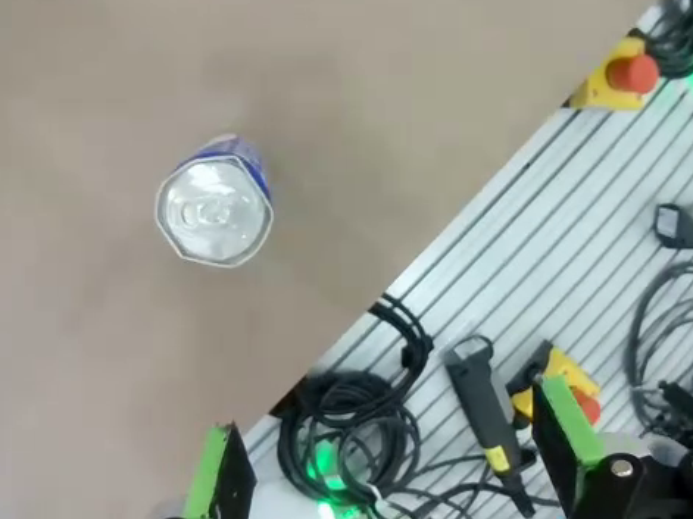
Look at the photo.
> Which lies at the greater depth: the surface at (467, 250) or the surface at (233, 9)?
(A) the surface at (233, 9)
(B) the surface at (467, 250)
B
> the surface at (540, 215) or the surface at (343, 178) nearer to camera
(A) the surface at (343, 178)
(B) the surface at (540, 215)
A
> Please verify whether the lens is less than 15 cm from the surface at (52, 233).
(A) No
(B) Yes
A
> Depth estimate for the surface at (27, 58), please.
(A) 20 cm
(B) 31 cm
B
